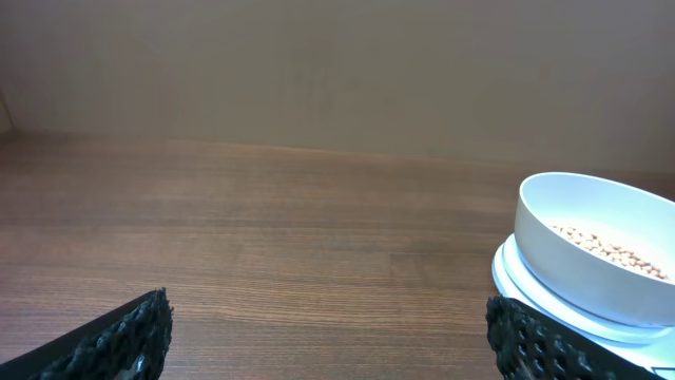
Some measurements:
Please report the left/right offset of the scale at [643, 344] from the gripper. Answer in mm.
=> 245 to the right
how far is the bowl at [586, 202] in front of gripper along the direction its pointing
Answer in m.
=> 0.252
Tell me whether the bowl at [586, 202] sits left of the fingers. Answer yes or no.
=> No.
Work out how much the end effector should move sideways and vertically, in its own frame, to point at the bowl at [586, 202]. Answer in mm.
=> 267 to the right, 99 down
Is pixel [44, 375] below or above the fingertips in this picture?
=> Below.
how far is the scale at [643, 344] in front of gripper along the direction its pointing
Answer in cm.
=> 12.0
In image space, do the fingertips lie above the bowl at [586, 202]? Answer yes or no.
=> No.
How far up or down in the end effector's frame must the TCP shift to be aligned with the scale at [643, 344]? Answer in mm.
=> 158 down
